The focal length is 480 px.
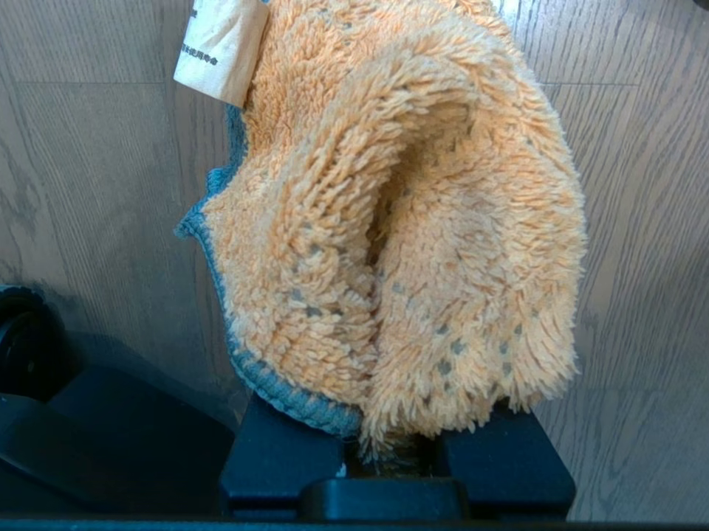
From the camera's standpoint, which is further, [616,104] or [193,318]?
[193,318]

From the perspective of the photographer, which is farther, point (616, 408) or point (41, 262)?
point (616, 408)

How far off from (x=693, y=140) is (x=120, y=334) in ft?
1.863

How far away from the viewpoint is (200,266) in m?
0.457

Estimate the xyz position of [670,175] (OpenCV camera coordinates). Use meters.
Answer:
(0.274, -0.079, 0.422)

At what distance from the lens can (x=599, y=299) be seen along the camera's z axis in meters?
0.479

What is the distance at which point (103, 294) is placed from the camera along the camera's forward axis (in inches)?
18.45

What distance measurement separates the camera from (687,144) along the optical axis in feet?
1.349

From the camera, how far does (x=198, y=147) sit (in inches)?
15.85

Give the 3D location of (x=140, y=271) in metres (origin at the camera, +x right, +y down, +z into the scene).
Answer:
(-0.212, 0.006, 0.457)

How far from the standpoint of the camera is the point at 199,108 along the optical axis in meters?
0.388

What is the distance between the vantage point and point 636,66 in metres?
0.382

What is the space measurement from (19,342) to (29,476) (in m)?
0.181

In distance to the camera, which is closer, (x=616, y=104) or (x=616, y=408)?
(x=616, y=104)

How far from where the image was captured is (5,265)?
0.452m

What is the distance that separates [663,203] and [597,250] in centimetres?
6.6

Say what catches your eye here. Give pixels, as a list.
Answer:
- cloth (403, 243)
- small white tag (221, 45)

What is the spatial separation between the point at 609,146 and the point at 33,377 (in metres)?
0.572
